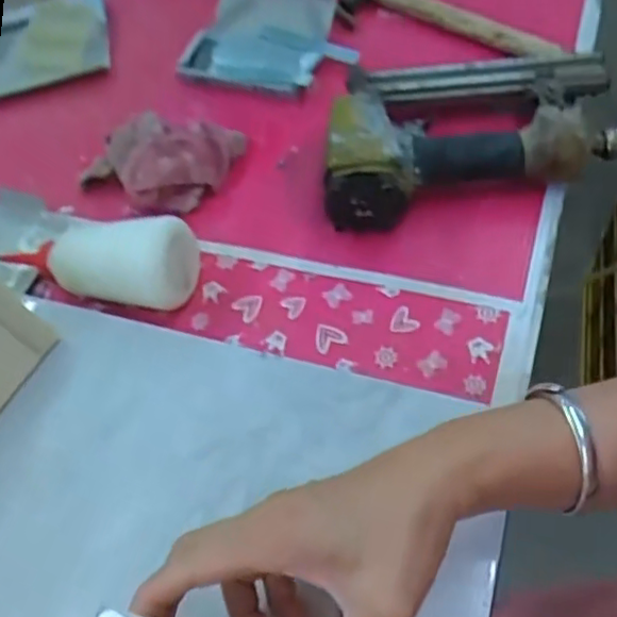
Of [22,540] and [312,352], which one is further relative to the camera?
[312,352]

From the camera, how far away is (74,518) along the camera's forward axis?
1.340 ft

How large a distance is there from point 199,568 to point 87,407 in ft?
0.559

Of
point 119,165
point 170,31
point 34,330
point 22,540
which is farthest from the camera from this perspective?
point 170,31

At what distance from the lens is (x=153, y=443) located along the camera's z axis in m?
0.420

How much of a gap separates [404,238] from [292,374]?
0.136 meters

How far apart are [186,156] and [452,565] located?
36.2cm

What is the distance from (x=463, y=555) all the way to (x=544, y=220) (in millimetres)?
246

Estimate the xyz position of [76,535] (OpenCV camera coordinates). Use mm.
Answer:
(-136, 133, 404)

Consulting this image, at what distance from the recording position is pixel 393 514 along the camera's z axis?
303 millimetres

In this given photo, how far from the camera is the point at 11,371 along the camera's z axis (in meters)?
0.455

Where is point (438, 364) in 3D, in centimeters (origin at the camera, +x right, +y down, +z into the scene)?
(8.6, 3.7, 44.5)

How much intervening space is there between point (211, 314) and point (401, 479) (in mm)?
230

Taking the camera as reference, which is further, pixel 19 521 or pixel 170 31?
pixel 170 31

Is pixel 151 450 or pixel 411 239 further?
pixel 411 239

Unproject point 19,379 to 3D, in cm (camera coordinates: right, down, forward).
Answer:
(-19.2, 4.7, 45.7)

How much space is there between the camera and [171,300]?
1.598 feet

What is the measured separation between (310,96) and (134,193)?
7.35 inches

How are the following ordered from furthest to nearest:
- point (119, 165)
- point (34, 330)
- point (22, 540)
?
point (119, 165)
point (34, 330)
point (22, 540)

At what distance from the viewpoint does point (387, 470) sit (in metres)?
0.321

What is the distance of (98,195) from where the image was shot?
579 mm

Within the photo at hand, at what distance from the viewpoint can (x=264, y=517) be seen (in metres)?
0.314

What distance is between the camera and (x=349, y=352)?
0.464 metres
